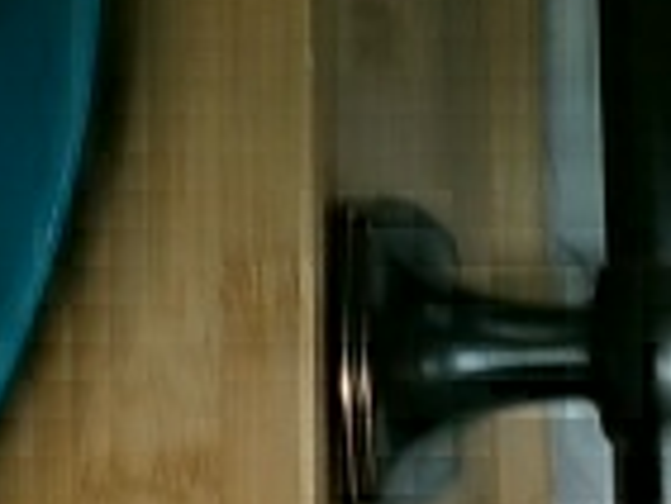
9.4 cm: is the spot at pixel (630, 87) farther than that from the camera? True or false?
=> True.
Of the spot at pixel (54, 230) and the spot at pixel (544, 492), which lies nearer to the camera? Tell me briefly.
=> The spot at pixel (54, 230) is closer to the camera.
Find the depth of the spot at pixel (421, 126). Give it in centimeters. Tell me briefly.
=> Roughly 26.8 cm.
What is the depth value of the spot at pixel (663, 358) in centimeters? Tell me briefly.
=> Maybe 22.4 cm.
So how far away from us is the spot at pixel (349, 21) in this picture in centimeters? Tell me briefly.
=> It's about 23.9 cm away.
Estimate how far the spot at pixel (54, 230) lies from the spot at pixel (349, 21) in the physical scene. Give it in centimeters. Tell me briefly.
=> Around 6.4 cm, point to point.
